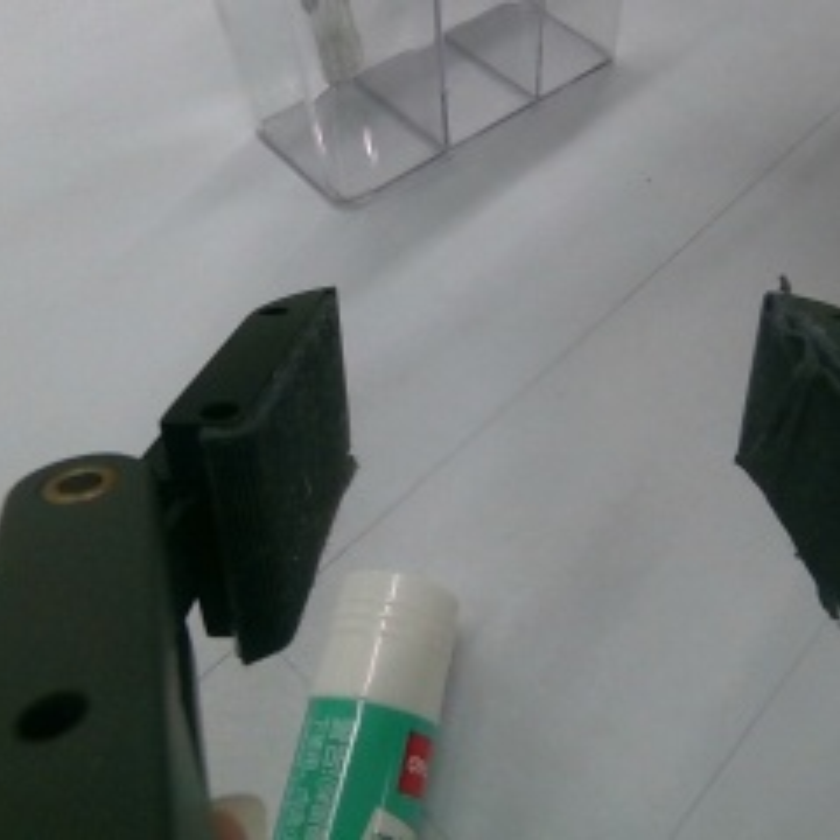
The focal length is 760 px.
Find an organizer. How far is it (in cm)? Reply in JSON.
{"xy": [418, 89], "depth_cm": 23.0}
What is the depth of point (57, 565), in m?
0.067
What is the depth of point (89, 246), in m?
0.235
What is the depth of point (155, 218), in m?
0.242
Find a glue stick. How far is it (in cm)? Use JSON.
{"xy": [365, 719], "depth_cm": 13.6}
